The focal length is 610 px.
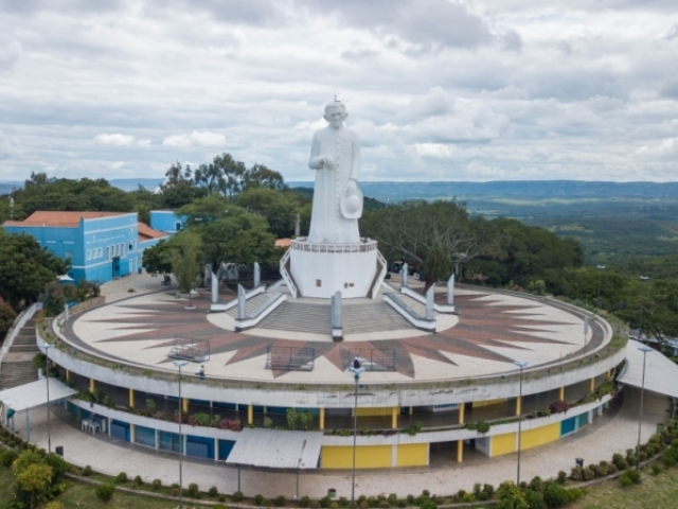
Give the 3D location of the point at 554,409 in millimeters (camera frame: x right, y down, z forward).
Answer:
(11139, 8019, 31562)

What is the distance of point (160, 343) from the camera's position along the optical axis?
37156mm

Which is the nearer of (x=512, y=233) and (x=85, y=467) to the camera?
(x=85, y=467)

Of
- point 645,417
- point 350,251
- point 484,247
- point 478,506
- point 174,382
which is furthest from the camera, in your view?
point 484,247

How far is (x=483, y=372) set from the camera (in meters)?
31.9

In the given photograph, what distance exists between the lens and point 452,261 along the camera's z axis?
202ft

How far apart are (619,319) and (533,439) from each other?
71.3ft

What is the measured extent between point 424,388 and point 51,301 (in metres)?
30.1

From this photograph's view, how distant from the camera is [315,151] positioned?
48312 millimetres

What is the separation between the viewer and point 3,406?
3384cm

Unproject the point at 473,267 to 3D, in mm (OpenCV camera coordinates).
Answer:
(14301, 1413, 65188)

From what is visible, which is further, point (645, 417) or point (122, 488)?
point (645, 417)

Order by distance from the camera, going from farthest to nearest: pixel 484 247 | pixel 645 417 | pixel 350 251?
pixel 484 247 → pixel 350 251 → pixel 645 417

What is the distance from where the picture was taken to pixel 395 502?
25.0 metres

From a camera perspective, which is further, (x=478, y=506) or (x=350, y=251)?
(x=350, y=251)

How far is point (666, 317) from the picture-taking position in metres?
48.3

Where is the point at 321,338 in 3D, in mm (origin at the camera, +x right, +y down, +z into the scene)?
(-1116, 5377, 39000)

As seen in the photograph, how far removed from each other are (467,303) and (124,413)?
3056 centimetres

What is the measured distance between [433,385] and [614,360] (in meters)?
13.2

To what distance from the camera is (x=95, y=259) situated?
6125 centimetres

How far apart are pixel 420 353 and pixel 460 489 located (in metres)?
10.2

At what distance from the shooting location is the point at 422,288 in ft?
192

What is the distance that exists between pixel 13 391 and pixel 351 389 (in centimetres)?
1806
